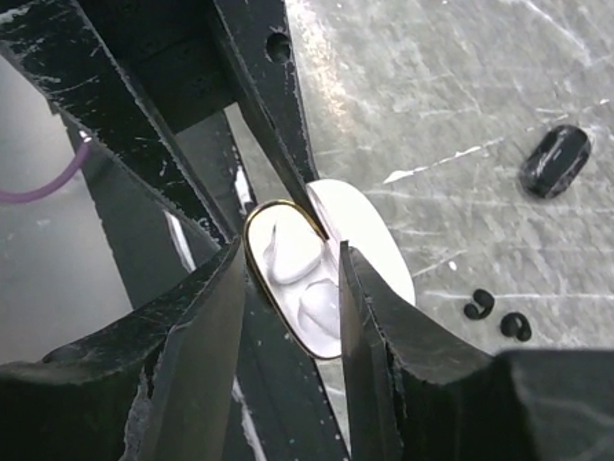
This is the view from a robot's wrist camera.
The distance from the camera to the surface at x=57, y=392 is 4.5 centimetres.
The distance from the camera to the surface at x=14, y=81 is 40.7 centimetres.
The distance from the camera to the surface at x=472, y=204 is 45.2 centimetres.
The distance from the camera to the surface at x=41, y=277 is 41.6 centimetres.
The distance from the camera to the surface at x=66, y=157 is 41.4 centimetres.
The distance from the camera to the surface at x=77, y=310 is 42.0 centimetres.
